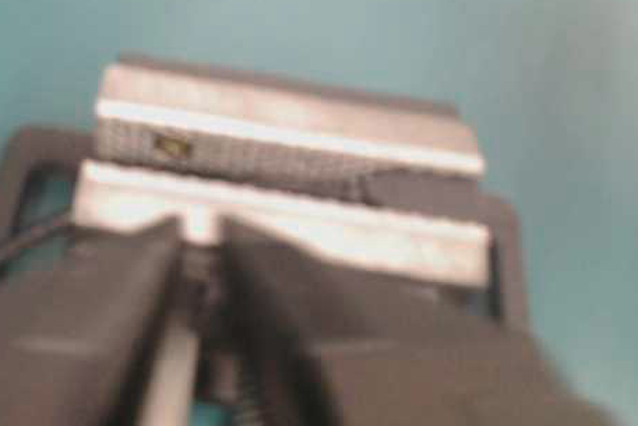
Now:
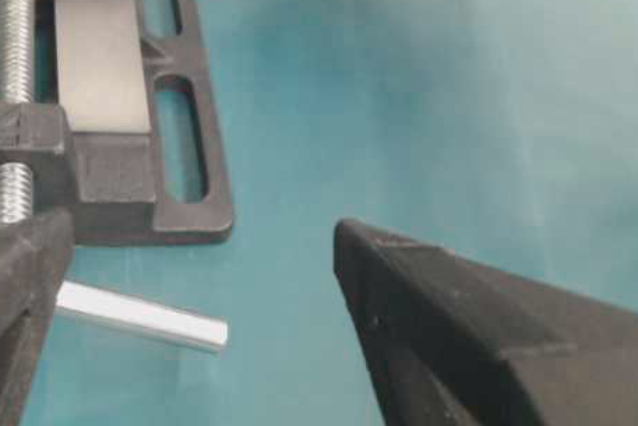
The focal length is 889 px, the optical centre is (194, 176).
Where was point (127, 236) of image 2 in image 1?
out of view
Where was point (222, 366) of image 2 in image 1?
out of view
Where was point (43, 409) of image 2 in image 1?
out of view
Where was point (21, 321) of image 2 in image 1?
on the gripper
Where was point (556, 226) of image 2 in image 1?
out of view
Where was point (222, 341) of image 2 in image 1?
out of view
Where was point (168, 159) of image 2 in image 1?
out of view
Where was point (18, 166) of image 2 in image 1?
out of view
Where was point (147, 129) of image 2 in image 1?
out of view
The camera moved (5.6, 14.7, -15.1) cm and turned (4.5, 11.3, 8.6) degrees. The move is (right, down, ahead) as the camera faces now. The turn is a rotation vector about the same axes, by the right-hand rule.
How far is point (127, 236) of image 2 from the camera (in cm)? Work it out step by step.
Match in image 1: out of view, so can't triangulate
Estimated depth ≈ 33.2 cm
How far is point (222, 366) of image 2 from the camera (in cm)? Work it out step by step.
Match in image 1: out of view, so can't triangulate
Estimated depth ≈ 31.4 cm
